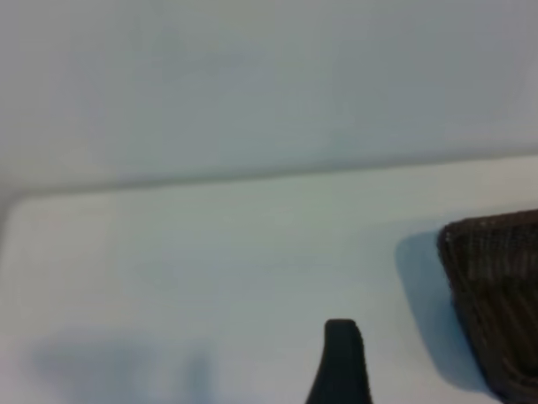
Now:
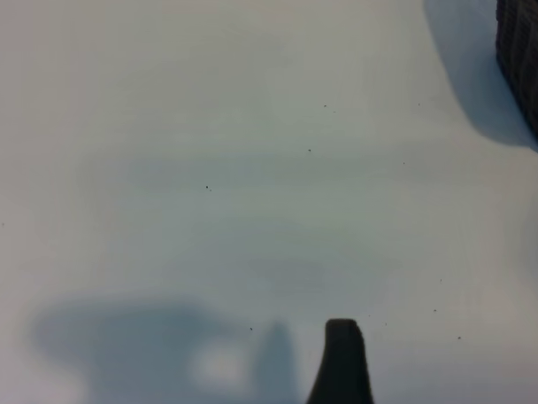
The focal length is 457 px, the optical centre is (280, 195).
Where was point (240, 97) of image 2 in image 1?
[249, 340]
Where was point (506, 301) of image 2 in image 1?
out of view
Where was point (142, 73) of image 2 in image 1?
[179, 322]
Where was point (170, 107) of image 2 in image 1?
[199, 353]
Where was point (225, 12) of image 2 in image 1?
[236, 262]
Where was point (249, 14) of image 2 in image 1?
[253, 262]
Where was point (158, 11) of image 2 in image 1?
[188, 263]
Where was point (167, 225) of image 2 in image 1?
out of view
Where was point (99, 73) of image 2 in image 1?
[148, 324]
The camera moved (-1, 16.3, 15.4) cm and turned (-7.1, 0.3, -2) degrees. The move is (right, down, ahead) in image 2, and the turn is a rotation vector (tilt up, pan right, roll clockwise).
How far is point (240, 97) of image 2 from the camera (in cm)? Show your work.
Same point in image 1: (249, 340)
Lens distortion: small
Without the rotation = (249, 340) rotated by (7.1, -0.3, 2) degrees = (244, 279)
Shift in y = 279 - 97 = 182 px
Pixels from centre = 279 - 195 = 84 px
Depth = (focal length * move down - pixels from centre * move ahead) / shift = (457 * 16.3 - 84 * 15.4) / 182 = (7449.1 - 1293.6) / 182 = 6155.5 / 182 = 33.8 cm
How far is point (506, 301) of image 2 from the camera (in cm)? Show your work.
Same point in image 1: out of view, so can't triangulate
Estimated depth ≈ 27.2 cm
